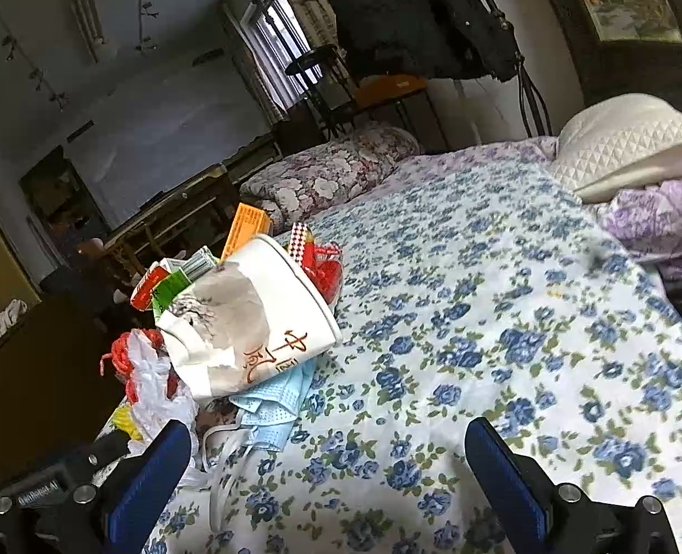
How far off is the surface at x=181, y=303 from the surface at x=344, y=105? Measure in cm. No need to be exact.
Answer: Best guess: 200 centimetres.
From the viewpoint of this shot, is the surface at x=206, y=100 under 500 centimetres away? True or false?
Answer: true
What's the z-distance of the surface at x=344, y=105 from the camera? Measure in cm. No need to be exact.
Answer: Roughly 188 centimetres.
